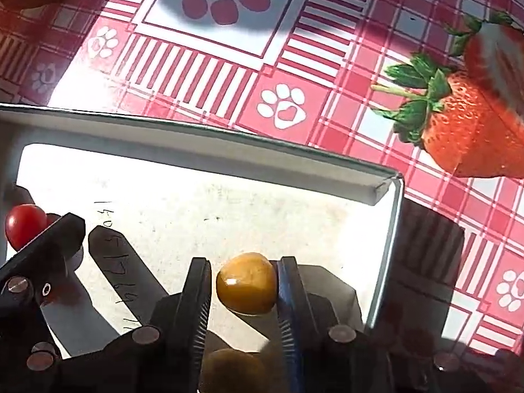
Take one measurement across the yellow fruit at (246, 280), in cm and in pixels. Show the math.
Actual span: about 2.1 cm
Opposite edges: (246, 252), (246, 315)
Span in the image = 315 - 252 = 63 px
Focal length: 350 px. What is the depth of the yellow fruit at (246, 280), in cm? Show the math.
Depth = focal length * actual span / span in the image = 350 * 2.1 / 63 = 11.7 cm
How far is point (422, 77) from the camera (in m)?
0.128
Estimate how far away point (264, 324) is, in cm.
12.8
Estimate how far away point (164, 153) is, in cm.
14.0
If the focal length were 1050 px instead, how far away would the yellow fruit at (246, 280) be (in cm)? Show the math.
Depth = focal length * actual span / span in the image = 1050 * 2.1 / 63 = 35.0 cm
